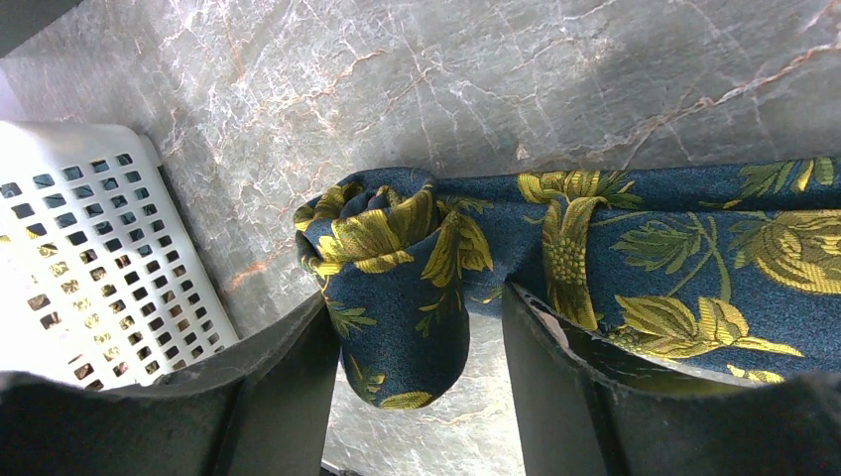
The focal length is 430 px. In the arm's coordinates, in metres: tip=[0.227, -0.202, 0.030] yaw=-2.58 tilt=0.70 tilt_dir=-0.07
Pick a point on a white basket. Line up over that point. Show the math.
White basket: pixel (115, 317)
Spot straight below the gripper: (421, 292)
Error right in the image ~ -0.173 m
Error up in the image ~ -0.060 m
Image right, in the arm's axes = (cos(yaw), sin(yaw)) = (cos(-2.58), sin(-2.58)) = (-0.846, -0.533)
Image up, in the arm's axes = (-sin(yaw), cos(yaw)) = (0.533, -0.846)
Move = error right * image right + error up * image up = -0.173 * (-0.846, -0.533) + (-0.060) * (0.533, -0.846) = (0.114, 0.143) m
Goal = tip + move = (0.227, -0.202) + (0.114, 0.143) = (0.341, -0.059) m
Length of the move = sqrt(0.114**2 + 0.143**2) = 0.183 m
Lined up to begin with (within 0.02 m)? 0.183 >= 0.02, so no
